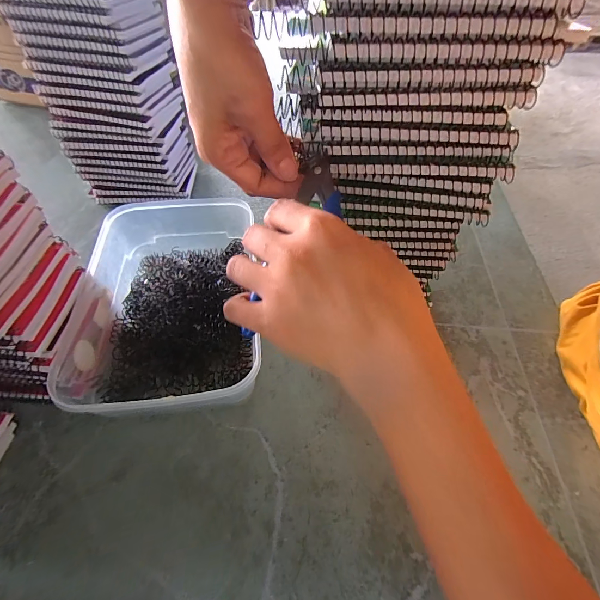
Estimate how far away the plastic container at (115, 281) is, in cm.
34.2
